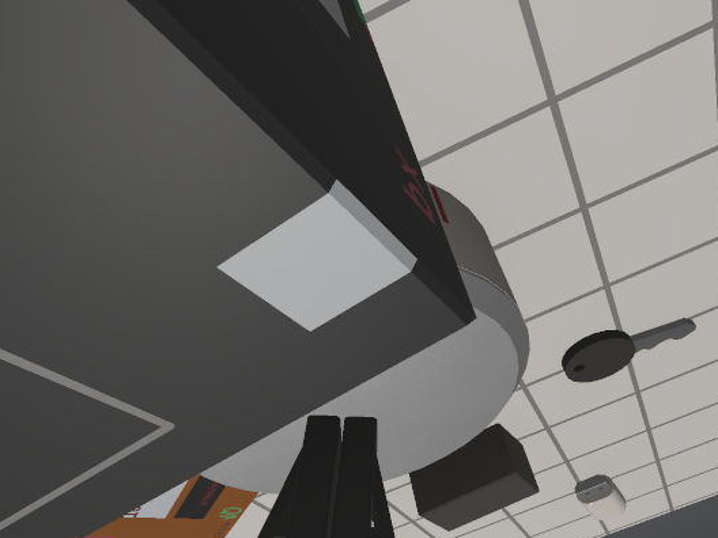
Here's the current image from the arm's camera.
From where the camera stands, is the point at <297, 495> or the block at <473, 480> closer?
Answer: point at <297, 495>
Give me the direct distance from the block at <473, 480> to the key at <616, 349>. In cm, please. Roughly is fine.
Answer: 7
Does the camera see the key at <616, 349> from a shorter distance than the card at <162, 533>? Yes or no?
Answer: yes
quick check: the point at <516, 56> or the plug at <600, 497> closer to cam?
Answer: point at <516, 56>
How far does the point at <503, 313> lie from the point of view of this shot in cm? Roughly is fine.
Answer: 13
